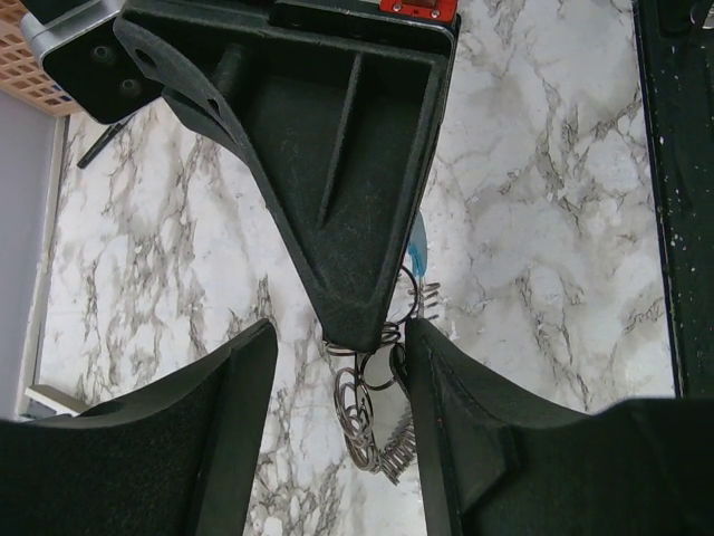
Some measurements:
nearer to lens (the surface at x=475, y=264 / the surface at x=196, y=202) = surface at x=475, y=264
depth reading for the surface at x=158, y=480 (cm) = 6
camera depth of the surface at x=671, y=112 (cm) = 38
lens-to-surface at x=632, y=383 distance (cm) = 36
less depth (the surface at x=472, y=428 vs the surface at x=328, y=18) = surface at x=472, y=428
